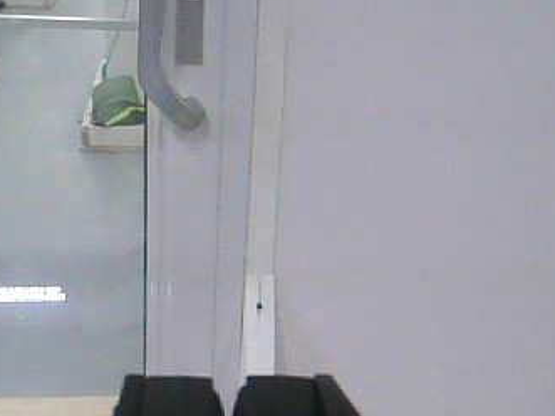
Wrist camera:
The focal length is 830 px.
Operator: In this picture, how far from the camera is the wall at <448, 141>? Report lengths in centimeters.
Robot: 87.8
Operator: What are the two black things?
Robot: Gripper fingers
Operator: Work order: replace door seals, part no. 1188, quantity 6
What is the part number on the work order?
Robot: The part number is 1188.
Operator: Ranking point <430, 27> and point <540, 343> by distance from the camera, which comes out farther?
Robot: point <540, 343>
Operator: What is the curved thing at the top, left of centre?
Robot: Handle
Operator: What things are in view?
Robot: A pale wall, a door with a glass pane and a curved grey handle, a green item on a white ledge behind the glass, and two dark gripper fingers.
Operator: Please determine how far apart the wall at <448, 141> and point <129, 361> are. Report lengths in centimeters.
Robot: 42.4
